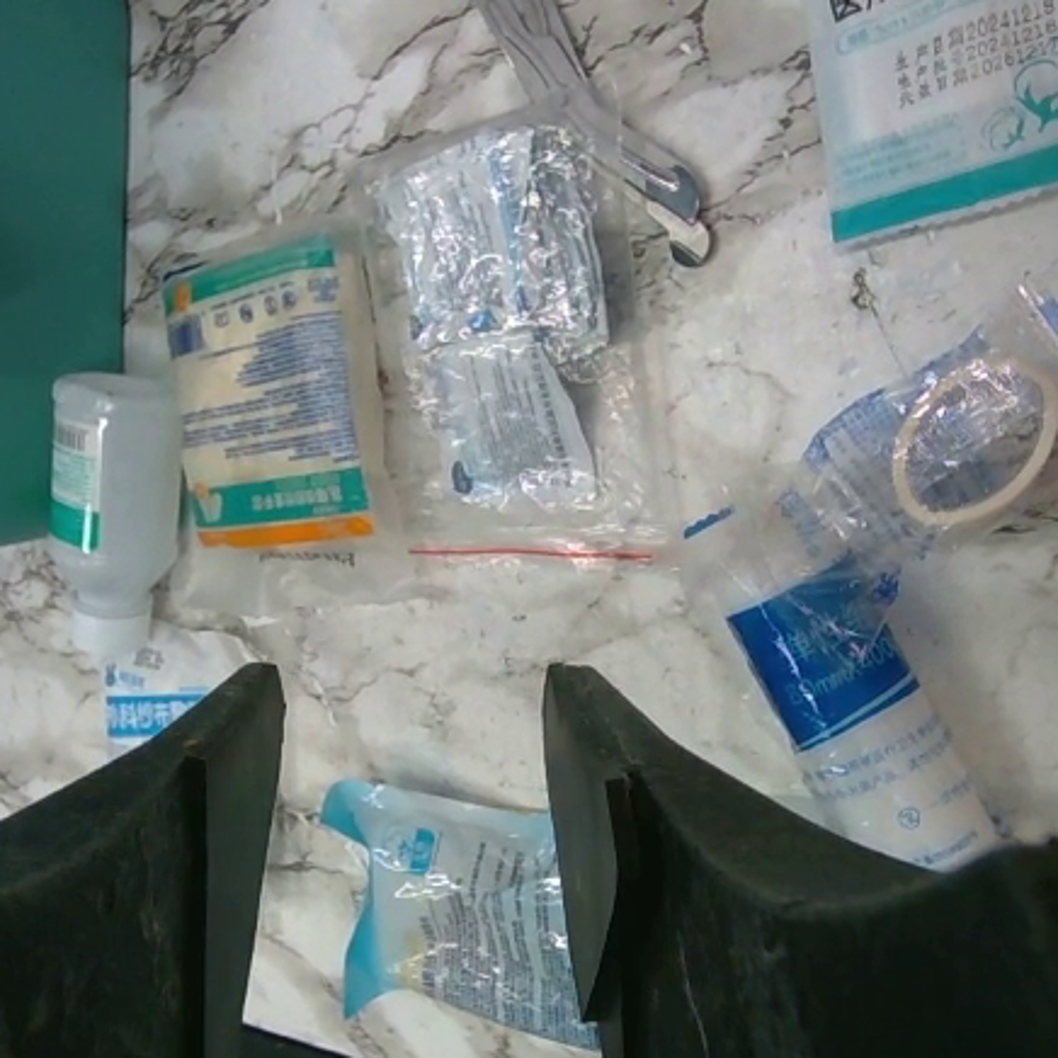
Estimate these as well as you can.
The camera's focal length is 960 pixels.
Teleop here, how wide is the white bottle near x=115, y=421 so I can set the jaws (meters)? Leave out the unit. 0.042
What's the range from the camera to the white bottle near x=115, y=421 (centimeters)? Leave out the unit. 31.9
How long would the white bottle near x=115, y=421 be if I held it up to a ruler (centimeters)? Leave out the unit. 10.4
